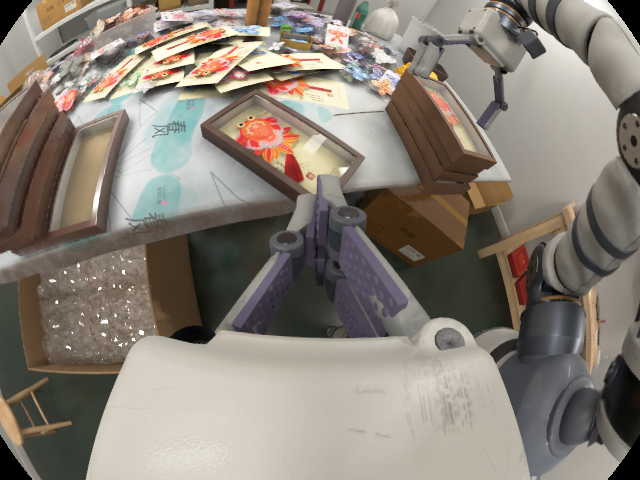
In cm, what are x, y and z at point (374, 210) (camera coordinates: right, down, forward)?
(26.8, -14.5, 108.4)

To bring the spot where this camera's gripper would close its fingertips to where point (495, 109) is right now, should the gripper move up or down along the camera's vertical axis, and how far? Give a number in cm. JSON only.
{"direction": "up", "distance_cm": 17.3}

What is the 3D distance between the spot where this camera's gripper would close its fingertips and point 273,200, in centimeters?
32.5

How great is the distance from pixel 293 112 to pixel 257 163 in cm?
17.6

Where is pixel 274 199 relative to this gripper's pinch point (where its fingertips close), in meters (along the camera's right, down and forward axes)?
(-0.088, -0.068, 0.305)

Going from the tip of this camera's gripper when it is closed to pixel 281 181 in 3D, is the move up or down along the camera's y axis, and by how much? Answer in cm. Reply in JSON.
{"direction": "up", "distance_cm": 9.6}

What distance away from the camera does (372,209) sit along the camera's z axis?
108.6 cm

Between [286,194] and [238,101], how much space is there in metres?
0.269

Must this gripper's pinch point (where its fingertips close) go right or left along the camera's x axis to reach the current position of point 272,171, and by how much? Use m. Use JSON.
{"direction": "left", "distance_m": 0.087}

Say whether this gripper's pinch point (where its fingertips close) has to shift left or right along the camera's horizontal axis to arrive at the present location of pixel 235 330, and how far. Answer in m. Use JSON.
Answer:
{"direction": "left", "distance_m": 0.023}

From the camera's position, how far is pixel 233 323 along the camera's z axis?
0.059 metres

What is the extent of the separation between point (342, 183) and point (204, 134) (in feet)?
1.065

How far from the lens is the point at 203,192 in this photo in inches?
15.59

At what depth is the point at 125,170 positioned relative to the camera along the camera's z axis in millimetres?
356

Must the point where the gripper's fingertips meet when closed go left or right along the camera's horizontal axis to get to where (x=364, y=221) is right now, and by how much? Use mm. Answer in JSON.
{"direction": "right", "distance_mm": 19}

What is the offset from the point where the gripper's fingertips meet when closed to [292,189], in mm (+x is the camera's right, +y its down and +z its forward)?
(-49, -81, 277)

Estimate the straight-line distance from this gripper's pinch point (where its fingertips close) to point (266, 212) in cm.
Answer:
34.1

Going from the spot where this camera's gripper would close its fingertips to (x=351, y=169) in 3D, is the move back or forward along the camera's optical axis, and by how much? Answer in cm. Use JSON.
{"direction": "forward", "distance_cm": 32.5}

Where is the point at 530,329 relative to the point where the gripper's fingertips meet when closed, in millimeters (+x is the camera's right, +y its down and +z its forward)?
(288, 134, 64)

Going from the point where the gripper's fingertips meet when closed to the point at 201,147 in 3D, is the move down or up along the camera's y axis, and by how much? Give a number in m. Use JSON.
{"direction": "up", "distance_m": 0.192}
